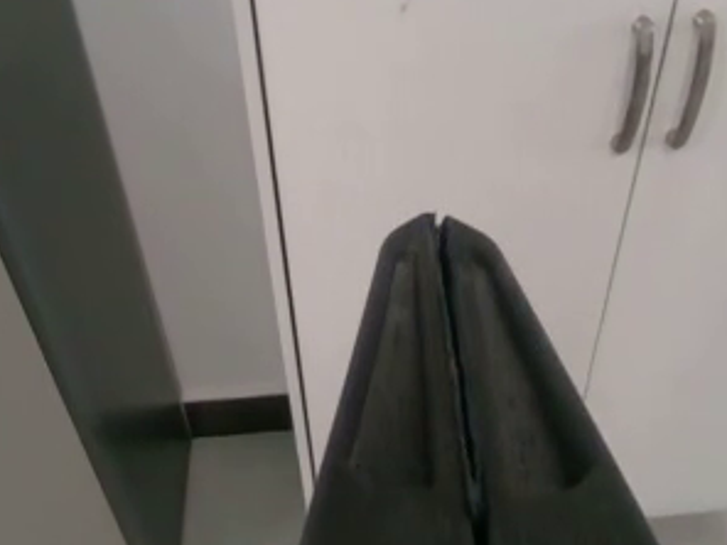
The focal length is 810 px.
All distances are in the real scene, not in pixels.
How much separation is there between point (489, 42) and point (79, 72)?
1.491 feet

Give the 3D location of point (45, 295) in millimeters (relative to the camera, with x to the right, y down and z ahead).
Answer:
(-260, 20, 657)

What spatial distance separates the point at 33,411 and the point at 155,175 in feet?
1.016

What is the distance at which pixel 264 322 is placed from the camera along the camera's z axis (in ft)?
3.436

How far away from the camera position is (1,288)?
61.5 cm

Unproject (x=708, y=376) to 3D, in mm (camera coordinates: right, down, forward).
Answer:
(331, 100, 753)

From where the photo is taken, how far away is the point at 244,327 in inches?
41.75

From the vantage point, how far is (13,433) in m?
0.723

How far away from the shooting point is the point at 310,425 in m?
0.741

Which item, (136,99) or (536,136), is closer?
(536,136)

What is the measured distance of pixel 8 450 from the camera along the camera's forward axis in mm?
738

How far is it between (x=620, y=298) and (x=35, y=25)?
1.784 ft

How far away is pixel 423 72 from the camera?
520 mm

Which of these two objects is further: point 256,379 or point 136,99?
point 256,379

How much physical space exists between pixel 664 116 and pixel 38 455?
2.025 ft

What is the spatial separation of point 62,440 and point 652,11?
609mm

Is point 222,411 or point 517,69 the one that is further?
point 222,411

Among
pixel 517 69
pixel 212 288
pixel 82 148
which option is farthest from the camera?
pixel 212 288

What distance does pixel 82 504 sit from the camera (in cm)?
80.0

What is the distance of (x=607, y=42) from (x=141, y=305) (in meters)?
0.640

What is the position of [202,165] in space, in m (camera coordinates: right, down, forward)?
(-0.178, -0.119, 0.899)

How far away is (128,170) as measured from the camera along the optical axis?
0.898m

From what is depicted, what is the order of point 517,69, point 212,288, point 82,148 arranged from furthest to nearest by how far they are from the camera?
point 212,288
point 82,148
point 517,69
